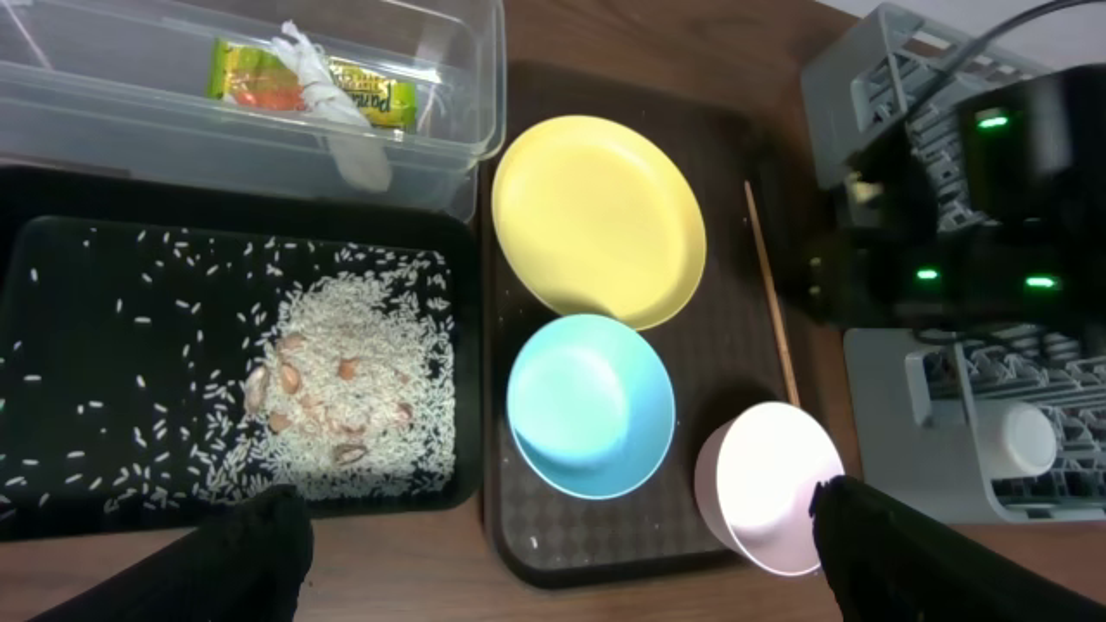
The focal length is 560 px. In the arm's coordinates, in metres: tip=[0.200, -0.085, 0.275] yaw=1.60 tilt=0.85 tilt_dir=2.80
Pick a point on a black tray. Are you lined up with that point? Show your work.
Black tray: at (56, 204)
Where the gripper would land if it went straight down: (375, 499)
Offset right in the picture: about -0.192 m
Offset up in the picture: about 0.156 m
Picture right, in the arm's axes = (cos(yaw), sin(yaw)) = (cos(1.60), sin(1.60)) = (-0.029, 1.000)
Picture up, in the arm's axes = (-sin(yaw), cos(yaw)) = (-1.000, -0.029)
Move = offset right * picture right + offset up * picture up = -0.192 * (-0.029, 1.000) + 0.156 * (-1.000, -0.029) = (-0.150, -0.197) m
Goal = tip + move = (0.200, -0.085) + (-0.150, -0.197) = (0.050, -0.282) m
Length of the move = sqrt((-0.150)^2 + (-0.197)^2) = 0.248 m
Lined up (within 0.02 m)? 0.248 >= 0.02, so no
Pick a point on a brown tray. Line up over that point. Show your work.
Brown tray: at (571, 541)
Where the gripper would land if it went straight down: (375, 499)
Offset right in the picture: about 0.130 m
Offset up in the picture: about -0.025 m
Picture right, in the arm's axes = (cos(yaw), sin(yaw)) = (cos(1.60), sin(1.60)) = (-0.029, 1.000)
Picture up, in the arm's axes = (-sin(yaw), cos(yaw)) = (-1.000, -0.029)
Move = offset right * picture right + offset up * picture up = 0.130 * (-0.029, 1.000) + (-0.025) * (-1.000, -0.029) = (0.021, 0.131) m
Goal = tip + move = (0.200, -0.085) + (0.021, 0.131) = (0.221, 0.046) m
Length of the move = sqrt(0.021^2 + 0.131^2) = 0.133 m
Lined up before moving (within 0.02 m)? 0.133 >= 0.02, so no
